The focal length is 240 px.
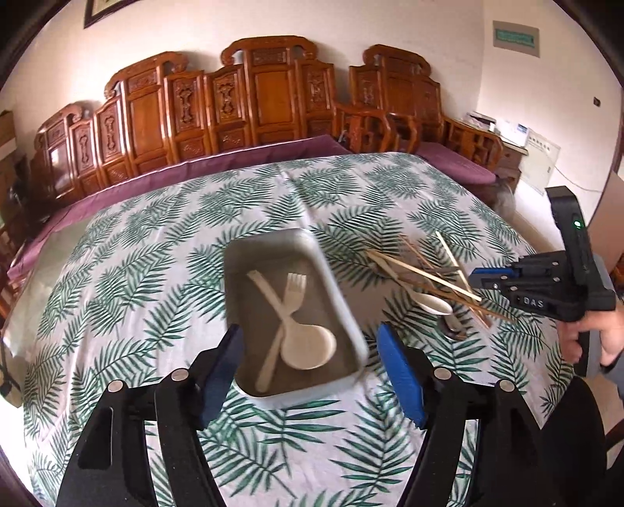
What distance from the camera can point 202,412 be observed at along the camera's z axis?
0.062 meters

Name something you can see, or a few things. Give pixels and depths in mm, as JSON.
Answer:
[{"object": "white spoon", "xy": [435, 304], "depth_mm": 283}, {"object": "grey tray", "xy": [273, 250], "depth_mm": 334}, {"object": "carved wooden bench", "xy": [273, 101], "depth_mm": 1043}, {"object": "cream fork", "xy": [291, 296], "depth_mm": 297}, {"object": "cream round-headed spoon", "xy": [308, 347], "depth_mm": 236}, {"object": "purple cushion", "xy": [117, 195], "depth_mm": 837}]

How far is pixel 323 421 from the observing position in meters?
0.198

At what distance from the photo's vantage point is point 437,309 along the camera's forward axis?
27.7 centimetres

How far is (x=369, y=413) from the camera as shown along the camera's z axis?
20.3 centimetres

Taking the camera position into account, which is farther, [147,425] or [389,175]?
[389,175]

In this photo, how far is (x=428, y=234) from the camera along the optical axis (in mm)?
410

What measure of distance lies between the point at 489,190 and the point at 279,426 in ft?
4.717

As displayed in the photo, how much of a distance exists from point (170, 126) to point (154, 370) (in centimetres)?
124.6

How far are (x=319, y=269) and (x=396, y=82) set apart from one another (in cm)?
149.4

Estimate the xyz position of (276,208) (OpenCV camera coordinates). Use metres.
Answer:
(-0.069, -0.112, 0.461)

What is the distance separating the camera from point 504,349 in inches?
9.29

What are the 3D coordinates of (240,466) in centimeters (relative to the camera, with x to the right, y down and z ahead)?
(-6.7, 18.9, 16.0)

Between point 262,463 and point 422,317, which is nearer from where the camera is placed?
point 262,463

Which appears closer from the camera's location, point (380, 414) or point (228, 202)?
point (380, 414)

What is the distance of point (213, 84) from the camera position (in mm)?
907

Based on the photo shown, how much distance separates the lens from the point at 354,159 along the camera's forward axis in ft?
2.193

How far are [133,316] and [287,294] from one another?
23.4cm
